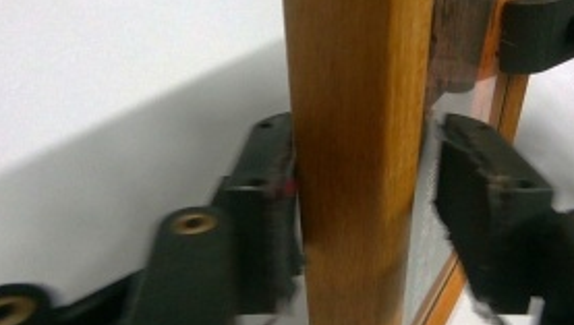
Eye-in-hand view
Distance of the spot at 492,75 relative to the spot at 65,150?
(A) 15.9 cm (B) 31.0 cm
A
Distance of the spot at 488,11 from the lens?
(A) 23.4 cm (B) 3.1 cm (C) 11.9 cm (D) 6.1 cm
C
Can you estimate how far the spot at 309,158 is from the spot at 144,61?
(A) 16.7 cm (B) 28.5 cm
A
